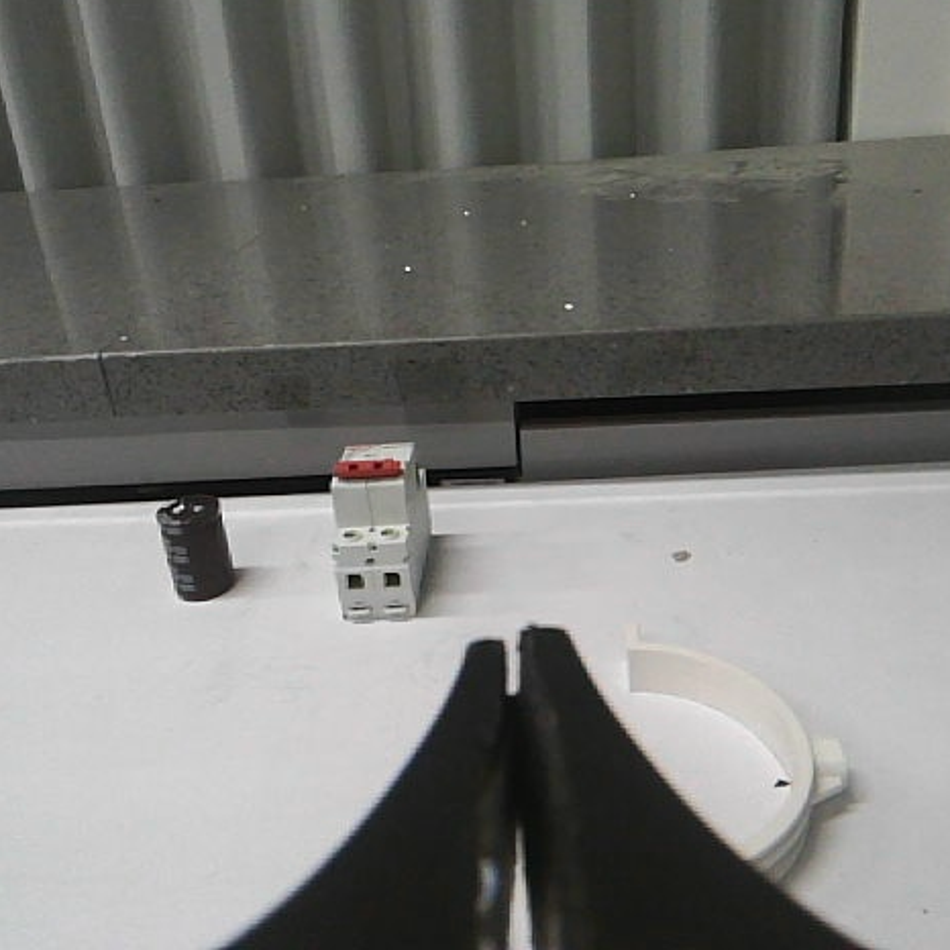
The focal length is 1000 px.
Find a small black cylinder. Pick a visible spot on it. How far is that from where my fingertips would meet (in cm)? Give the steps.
Where the fingertips would meet: pixel (535, 712), depth ≈ 11.7 cm
Small black cylinder: pixel (192, 526), depth ≈ 48.7 cm
Forward = object depth - fingertip depth = 48.7 - 11.7 = 37.0 cm
Right of the fingertips ≈ -15.6 cm
Down from the fingertips ≈ 1.2 cm
Distance = √(forward² + right² + down²) = √(37.0² + (-15.6)² + 1.2²) = 40.2 cm
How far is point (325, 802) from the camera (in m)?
0.37
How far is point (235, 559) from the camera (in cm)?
54.0
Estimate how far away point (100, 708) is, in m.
0.43
